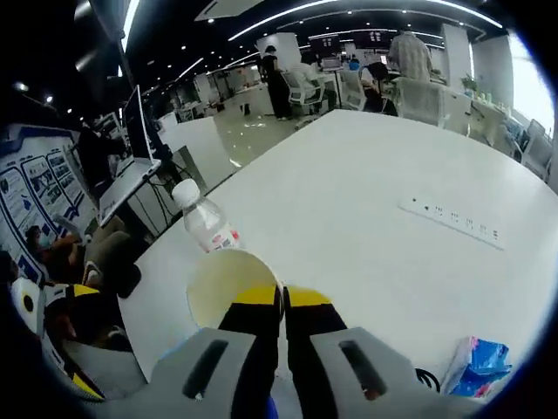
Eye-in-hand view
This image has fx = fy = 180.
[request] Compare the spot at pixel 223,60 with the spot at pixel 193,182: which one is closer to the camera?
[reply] the spot at pixel 193,182
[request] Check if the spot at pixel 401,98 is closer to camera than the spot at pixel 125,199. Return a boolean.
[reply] false
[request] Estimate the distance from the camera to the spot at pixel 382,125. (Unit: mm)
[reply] 605 mm
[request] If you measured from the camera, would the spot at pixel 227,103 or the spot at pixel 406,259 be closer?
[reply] the spot at pixel 406,259
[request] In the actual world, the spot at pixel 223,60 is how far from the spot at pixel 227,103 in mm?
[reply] 1444 mm
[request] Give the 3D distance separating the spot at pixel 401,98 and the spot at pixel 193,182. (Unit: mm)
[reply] 1952 mm
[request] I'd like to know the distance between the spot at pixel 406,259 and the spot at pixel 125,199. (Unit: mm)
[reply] 653 mm
